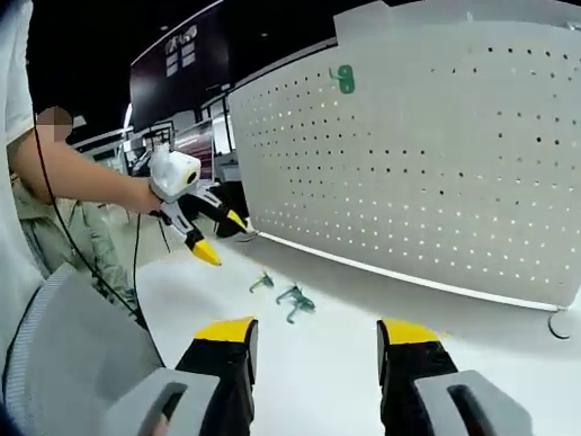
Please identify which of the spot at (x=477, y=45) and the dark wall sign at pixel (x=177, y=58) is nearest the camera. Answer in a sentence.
Of the dark wall sign at pixel (x=177, y=58) and the spot at (x=477, y=45), the one nearer the lens is the spot at (x=477, y=45).
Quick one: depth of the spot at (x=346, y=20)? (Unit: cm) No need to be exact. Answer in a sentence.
Looking through the camera, the spot at (x=346, y=20) is about 222 cm away.
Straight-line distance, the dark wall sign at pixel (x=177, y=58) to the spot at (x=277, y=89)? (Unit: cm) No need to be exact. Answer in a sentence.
A straight line from the dark wall sign at pixel (x=177, y=58) to the spot at (x=277, y=89) would be 57 cm long.
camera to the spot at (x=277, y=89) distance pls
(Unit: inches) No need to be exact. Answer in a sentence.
The z-distance from the camera to the spot at (x=277, y=89) is 16 in.
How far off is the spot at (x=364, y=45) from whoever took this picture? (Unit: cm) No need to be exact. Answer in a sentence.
From where the picture was taken, the spot at (x=364, y=45) is about 25 cm away.
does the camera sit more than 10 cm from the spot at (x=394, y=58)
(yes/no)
Yes.
